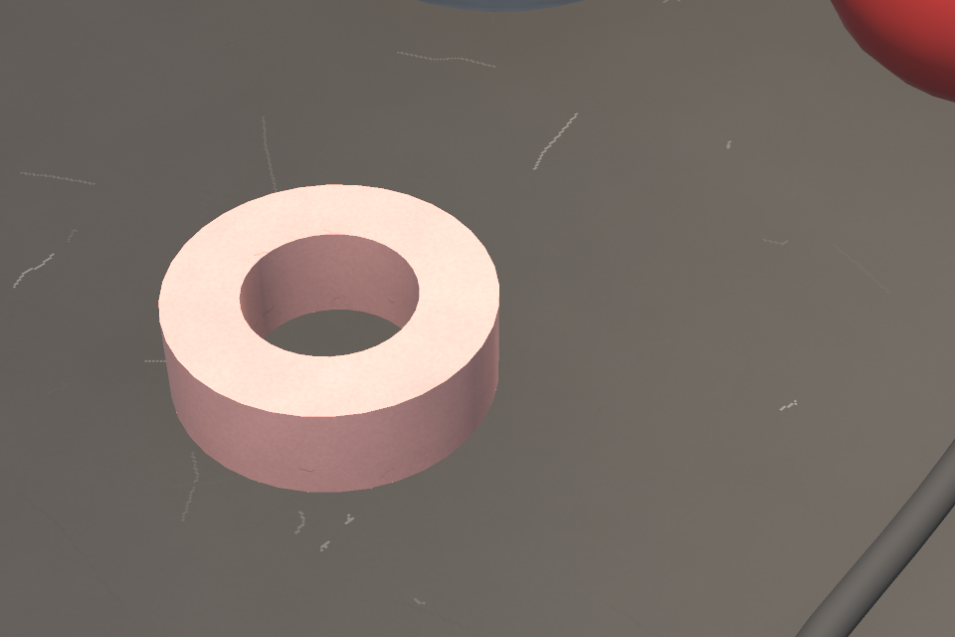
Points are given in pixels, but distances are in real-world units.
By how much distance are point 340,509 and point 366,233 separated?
5.4 cm

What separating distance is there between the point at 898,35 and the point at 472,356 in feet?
0.389

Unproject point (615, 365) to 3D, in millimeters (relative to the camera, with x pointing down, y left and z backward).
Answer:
(9, -25, -360)

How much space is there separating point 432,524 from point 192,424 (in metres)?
0.047

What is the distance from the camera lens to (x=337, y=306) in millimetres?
370

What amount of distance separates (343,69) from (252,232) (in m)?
0.079

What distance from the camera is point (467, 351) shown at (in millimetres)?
336

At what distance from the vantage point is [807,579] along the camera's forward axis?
324 millimetres

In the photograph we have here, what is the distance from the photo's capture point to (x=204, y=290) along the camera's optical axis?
347 millimetres

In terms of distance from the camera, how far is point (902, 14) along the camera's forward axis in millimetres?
384

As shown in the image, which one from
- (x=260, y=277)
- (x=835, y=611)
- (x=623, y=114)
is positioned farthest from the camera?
(x=623, y=114)

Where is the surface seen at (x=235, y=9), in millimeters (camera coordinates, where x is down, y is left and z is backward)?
(-70, 55, -443)

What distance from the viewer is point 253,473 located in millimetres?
338

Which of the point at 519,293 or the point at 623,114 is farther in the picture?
the point at 623,114

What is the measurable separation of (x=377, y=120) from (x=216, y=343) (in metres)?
0.092

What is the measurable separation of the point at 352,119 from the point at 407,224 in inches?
2.39

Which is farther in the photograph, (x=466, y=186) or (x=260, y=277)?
(x=466, y=186)

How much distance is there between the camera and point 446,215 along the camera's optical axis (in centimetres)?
36.2

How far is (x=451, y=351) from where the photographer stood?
33.6cm

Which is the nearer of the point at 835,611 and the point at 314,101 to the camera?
the point at 835,611

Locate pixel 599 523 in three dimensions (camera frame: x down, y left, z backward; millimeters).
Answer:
(35, -21, -333)

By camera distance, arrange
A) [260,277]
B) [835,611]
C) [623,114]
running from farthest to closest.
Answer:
[623,114] → [260,277] → [835,611]

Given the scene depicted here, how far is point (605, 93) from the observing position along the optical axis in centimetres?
42.0
